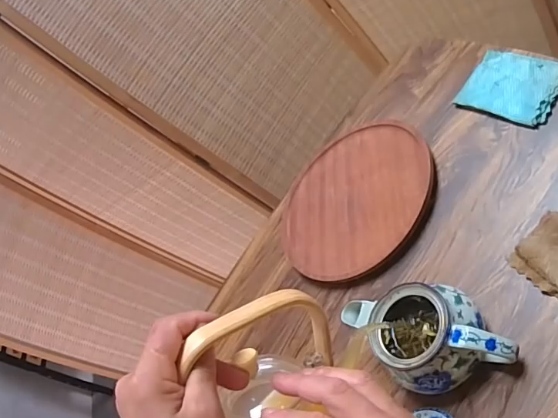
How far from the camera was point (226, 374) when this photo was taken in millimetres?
329

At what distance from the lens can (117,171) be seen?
3.779 feet

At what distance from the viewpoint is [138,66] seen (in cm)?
96.4

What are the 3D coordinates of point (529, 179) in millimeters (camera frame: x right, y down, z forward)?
(281, -39, 486)

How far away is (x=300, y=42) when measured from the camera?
114.1 centimetres

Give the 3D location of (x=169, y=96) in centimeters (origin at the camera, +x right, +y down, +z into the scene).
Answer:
(-25.3, -24.7, 101.5)

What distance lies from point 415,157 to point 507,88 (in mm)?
155

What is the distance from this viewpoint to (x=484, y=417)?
1.310 feet

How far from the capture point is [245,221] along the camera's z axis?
1.279 metres

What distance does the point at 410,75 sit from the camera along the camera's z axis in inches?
28.16

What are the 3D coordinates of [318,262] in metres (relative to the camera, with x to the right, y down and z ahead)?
(0.054, 0.072, 0.637)

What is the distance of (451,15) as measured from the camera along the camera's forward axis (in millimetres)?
1081

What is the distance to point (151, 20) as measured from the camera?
36.84 inches
